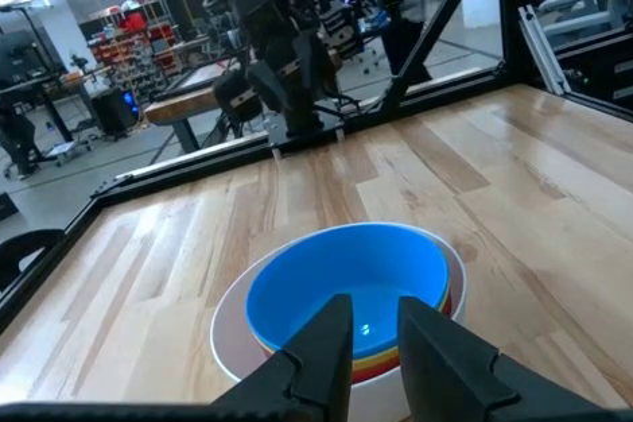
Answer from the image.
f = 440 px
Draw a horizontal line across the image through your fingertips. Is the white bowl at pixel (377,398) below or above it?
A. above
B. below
B.
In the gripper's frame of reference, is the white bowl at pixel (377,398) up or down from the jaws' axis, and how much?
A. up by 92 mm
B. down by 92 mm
B.
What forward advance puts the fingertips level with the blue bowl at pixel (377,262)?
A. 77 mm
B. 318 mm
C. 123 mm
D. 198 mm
D.
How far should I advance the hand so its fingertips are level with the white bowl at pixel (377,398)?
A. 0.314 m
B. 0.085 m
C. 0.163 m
B.
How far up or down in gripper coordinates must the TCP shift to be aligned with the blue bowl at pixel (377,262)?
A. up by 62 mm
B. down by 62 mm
B.
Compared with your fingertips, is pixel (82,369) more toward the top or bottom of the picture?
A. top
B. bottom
B.
